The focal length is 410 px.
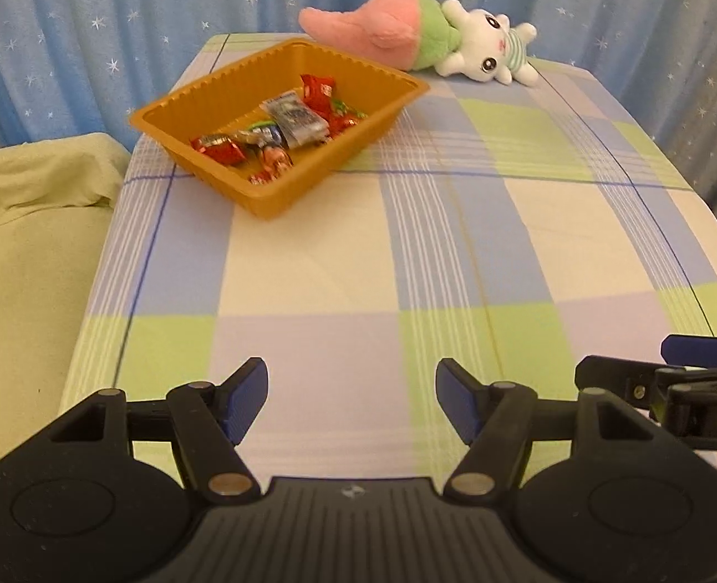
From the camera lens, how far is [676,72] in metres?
0.695

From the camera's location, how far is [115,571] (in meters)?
0.038

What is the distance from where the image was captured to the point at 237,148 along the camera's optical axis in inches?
15.57

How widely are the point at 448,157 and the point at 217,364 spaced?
13.34 inches

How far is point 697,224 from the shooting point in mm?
443

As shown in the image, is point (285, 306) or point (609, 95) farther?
point (609, 95)

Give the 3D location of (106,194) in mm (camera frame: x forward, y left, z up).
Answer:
(772, 555, 206)

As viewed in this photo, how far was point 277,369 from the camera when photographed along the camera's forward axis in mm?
296

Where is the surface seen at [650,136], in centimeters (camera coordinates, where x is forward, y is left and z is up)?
(86.0, -79.7, 40.6)

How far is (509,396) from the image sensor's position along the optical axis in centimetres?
9.6

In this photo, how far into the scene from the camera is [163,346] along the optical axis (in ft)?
0.968

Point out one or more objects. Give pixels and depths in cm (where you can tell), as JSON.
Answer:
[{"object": "checked tablecloth", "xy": [418, 258], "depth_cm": 36.7}, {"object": "pale green cloth-covered seat", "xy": [3, 247], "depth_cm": 72.1}, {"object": "orange ribbed tray", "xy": [186, 133]}]

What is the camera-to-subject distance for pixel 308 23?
1.842 ft

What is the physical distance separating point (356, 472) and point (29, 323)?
29.63 inches

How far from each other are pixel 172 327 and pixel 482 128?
1.452ft

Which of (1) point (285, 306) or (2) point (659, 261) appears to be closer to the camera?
(1) point (285, 306)

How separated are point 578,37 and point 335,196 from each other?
0.737m

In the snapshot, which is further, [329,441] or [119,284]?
[119,284]
